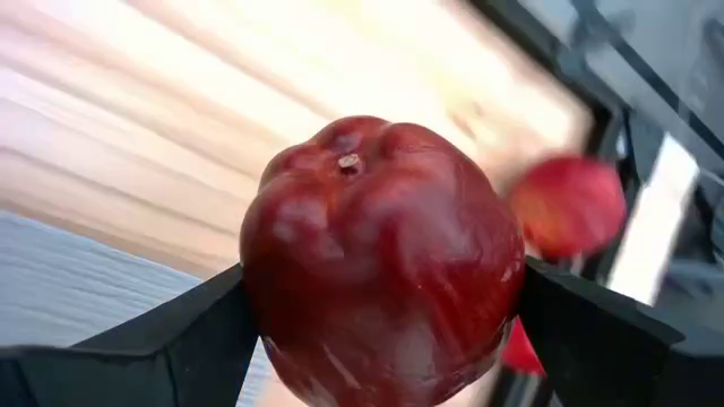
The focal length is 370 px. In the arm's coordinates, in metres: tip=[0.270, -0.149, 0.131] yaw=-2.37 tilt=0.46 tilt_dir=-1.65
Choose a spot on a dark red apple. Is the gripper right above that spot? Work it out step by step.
Dark red apple: at (379, 254)
Going straight down, the gripper lands at: (396, 268)
Offset right in the image ≈ -0.019 m
Offset up in the image ≈ 0.011 m
Image right, in the arm's axes = (cos(yaw), sin(yaw)) = (cos(-2.37), sin(-2.37)) = (-0.717, -0.697)
Image up, in the arm's axes = (-sin(yaw), cos(yaw)) = (0.697, -0.717)
Move = offset right × image right + offset up × image up = -0.019 × (-0.717, -0.697) + 0.011 × (0.697, -0.717) = (0.021, 0.005) m
Target = tip + move = (0.270, -0.149) + (0.021, 0.005) = (0.291, -0.144) m
Distance to move = √(0.021² + 0.005²) = 0.022 m
Lined up (within 0.02 m)? 0.022 ≥ 0.02, so no
